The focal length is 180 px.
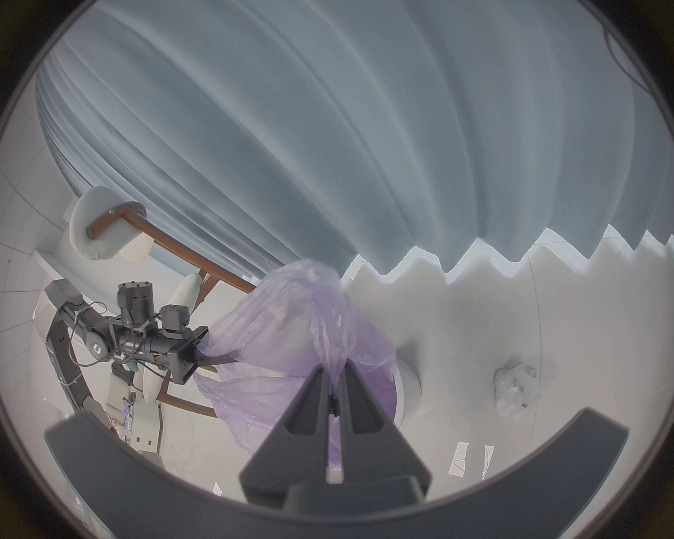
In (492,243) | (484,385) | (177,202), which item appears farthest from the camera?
(177,202)

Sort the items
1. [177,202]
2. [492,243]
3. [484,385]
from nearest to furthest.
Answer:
[484,385] → [492,243] → [177,202]

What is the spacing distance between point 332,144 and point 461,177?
24.6 centimetres

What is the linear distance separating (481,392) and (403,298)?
0.31 m

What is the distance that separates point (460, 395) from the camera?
0.29 meters

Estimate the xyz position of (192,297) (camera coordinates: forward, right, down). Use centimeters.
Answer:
(38.8, -36.5, 7.0)

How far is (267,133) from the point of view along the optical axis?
251 millimetres

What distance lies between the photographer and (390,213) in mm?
418

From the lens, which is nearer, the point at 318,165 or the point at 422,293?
the point at 318,165

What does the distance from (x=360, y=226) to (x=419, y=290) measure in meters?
0.25

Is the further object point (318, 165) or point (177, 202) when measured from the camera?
point (177, 202)

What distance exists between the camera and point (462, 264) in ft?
1.40

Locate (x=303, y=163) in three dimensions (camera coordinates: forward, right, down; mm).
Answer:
(301, -58, -193)

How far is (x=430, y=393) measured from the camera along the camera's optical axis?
33.1cm

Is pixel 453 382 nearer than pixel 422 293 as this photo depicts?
Yes

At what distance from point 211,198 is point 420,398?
788 millimetres

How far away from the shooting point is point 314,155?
296 millimetres

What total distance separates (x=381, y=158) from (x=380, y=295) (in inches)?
15.34

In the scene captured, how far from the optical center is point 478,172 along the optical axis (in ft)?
0.84

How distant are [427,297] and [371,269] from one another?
0.737 ft

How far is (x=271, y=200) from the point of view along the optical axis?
0.41m

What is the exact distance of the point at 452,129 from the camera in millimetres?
207

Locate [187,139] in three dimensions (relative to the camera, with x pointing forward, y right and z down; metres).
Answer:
(0.264, -0.314, -0.276)
